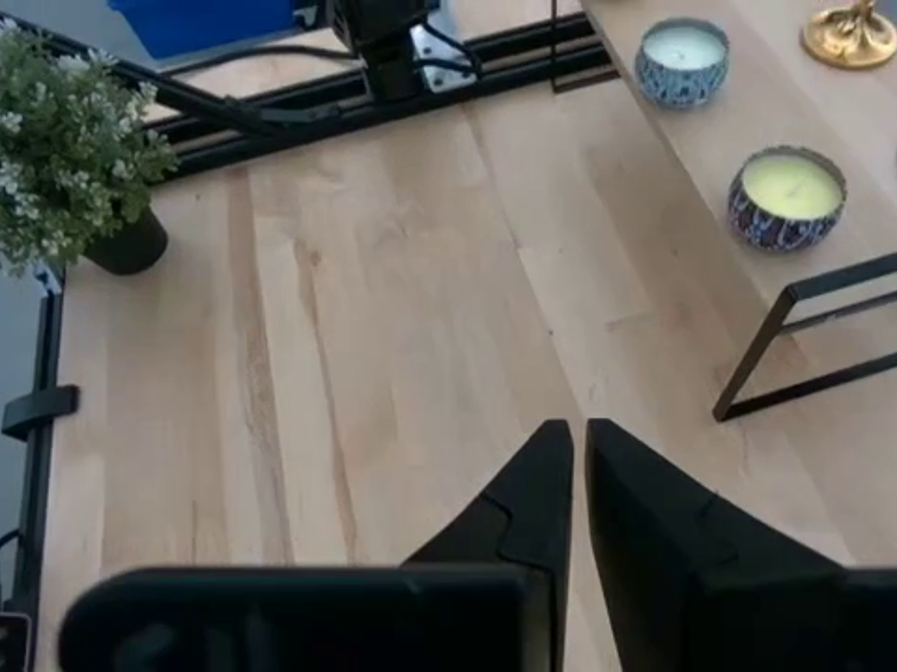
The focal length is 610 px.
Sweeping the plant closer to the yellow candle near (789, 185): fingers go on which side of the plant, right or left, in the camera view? left
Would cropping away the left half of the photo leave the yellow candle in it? yes
